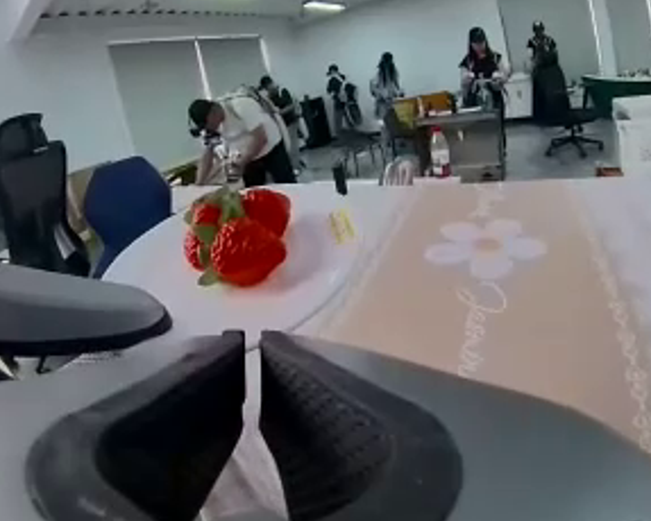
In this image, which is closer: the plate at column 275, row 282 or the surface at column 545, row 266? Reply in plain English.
It looks like the plate at column 275, row 282 is nearer.
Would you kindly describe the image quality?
The image is fairly soft and low in resolution, with bright indoor lighting.
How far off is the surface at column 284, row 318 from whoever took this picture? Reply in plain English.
Estimated at 0.147 m.
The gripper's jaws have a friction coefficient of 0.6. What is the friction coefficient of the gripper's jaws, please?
0.6
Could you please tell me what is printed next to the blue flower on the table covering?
The flower is actually white, not blue, and there is white cursive lettering near it.
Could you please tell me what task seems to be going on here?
Handling strawberries with a gripper
